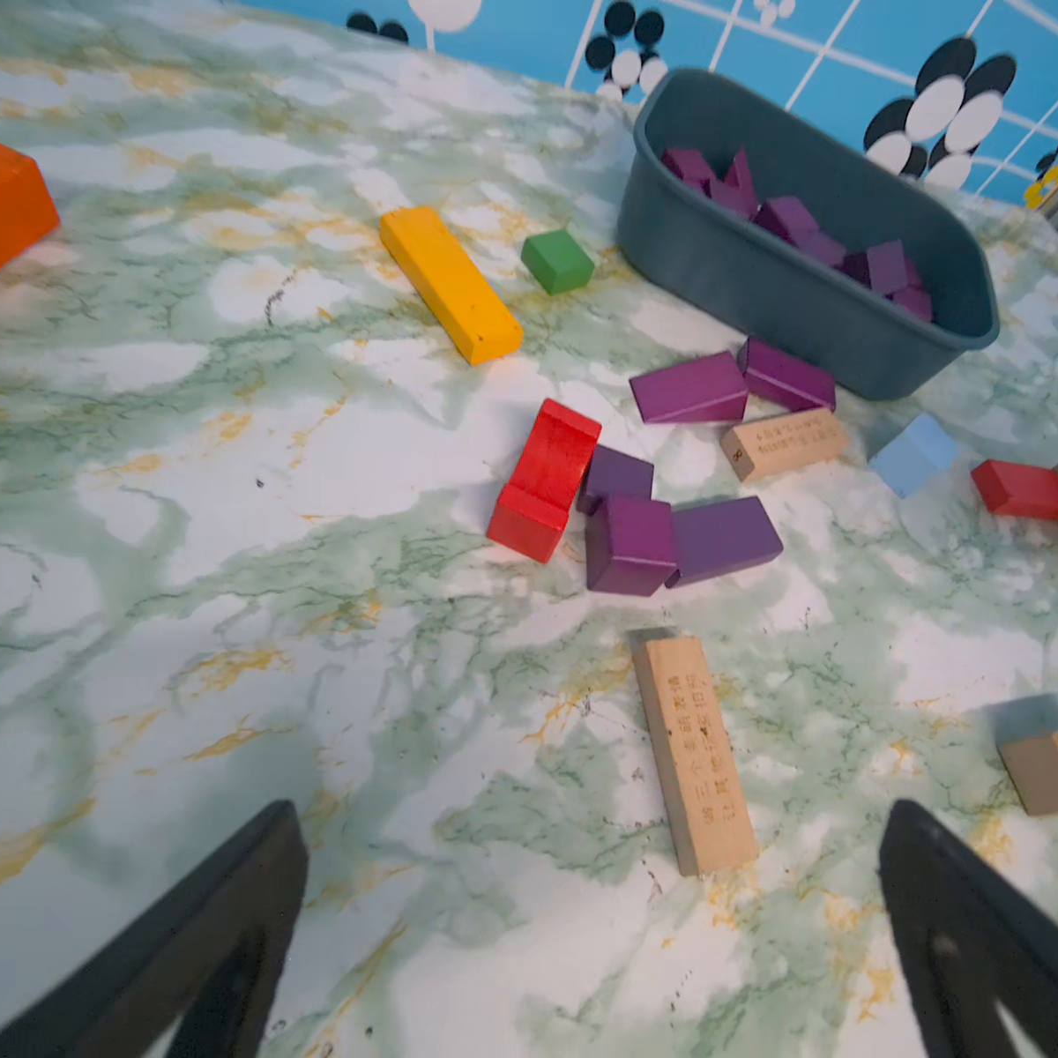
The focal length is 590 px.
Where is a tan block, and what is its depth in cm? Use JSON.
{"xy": [713, 835], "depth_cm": 20.4}
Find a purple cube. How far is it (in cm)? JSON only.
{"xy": [631, 526], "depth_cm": 24.1}
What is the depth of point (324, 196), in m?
0.320
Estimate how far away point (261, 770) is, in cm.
18.4
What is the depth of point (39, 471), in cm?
20.6
